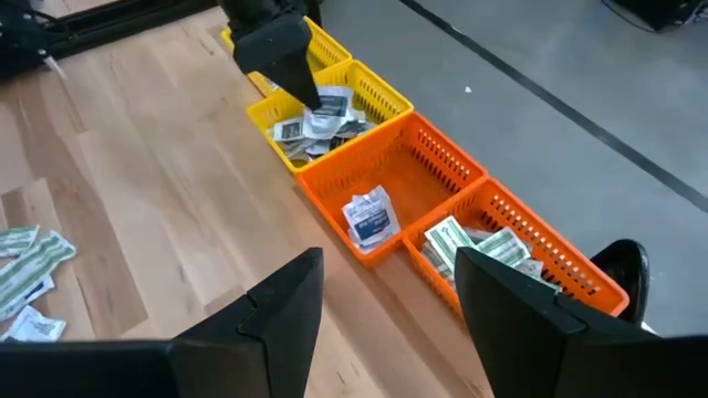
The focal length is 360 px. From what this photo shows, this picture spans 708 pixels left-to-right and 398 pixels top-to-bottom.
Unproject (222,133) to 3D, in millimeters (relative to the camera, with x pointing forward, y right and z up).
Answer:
(448, -172, 83)

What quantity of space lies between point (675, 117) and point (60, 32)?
88.05 inches

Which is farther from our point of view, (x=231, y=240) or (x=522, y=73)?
(x=522, y=73)

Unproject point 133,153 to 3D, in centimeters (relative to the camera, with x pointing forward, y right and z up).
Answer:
(43.0, -27.4, 5.6)

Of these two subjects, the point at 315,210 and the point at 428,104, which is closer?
the point at 315,210

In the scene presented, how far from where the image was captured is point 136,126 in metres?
0.454

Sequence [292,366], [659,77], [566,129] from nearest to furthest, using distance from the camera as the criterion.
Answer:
[292,366], [566,129], [659,77]

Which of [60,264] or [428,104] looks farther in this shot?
[428,104]

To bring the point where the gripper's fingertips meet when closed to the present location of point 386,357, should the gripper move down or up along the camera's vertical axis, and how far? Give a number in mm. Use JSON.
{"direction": "down", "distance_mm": 118}

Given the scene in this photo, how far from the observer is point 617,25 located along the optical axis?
2071 millimetres

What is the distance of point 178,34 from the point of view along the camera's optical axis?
56.2 centimetres

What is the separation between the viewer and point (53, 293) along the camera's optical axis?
335 millimetres

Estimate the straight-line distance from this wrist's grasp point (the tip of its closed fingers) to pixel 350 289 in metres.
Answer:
0.243

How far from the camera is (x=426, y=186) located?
399 mm

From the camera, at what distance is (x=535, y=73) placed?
1843 millimetres

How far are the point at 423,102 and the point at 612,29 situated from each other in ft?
4.280

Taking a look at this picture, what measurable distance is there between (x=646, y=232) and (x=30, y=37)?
5.875 ft

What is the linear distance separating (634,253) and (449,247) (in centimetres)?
16.3

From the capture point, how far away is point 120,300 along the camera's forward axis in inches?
13.12

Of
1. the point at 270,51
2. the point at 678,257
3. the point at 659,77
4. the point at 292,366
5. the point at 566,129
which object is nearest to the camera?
the point at 292,366

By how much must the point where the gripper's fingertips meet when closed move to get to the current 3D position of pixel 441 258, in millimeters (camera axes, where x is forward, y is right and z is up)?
(206, 61, -33)

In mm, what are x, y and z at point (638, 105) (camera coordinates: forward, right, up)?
(1710, 1342, 452)

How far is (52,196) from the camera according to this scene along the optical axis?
39.5 centimetres

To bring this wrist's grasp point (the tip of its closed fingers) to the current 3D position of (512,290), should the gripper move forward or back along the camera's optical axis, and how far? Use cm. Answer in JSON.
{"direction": "back", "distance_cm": 3.4}

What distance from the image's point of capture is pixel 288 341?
70 millimetres

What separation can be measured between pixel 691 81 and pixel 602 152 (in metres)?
0.776

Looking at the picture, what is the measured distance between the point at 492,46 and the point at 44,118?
202.9cm
